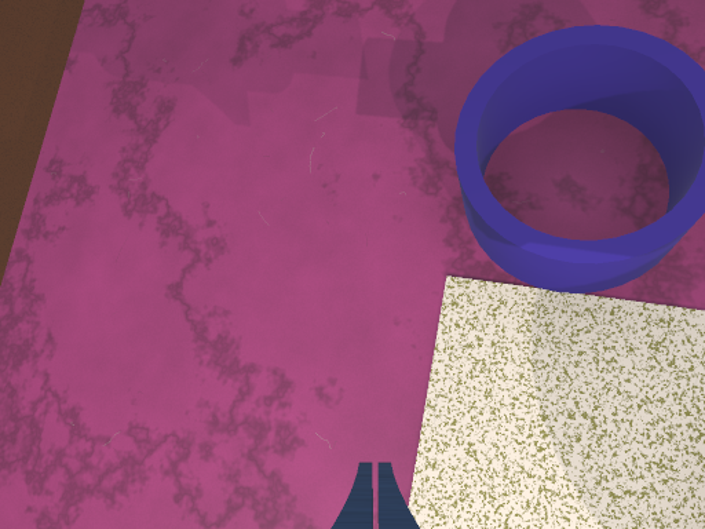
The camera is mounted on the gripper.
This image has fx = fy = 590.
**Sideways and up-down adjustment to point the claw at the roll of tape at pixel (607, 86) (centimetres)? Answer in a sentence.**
Move 9.5 centimetres right and 9.9 centimetres up to align with the roll of tape.

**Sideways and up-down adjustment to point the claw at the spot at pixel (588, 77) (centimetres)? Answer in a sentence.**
Move 8.6 centimetres right and 10.2 centimetres up to align with the spot at pixel (588, 77).

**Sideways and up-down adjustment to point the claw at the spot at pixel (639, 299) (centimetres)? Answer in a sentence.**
Move 10.7 centimetres right and 1.4 centimetres up to align with the spot at pixel (639, 299).

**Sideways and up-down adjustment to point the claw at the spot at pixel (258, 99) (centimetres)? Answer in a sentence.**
Move 6.1 centimetres left and 10.0 centimetres up to align with the spot at pixel (258, 99).

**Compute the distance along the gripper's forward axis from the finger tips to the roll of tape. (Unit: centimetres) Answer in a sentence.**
The roll of tape is 13.7 centimetres ahead.

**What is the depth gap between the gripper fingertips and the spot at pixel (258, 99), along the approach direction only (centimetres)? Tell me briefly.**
Roughly 20.2 centimetres ahead of the tips.

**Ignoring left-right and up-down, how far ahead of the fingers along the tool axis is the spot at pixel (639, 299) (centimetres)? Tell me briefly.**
Around 12.0 centimetres forward.

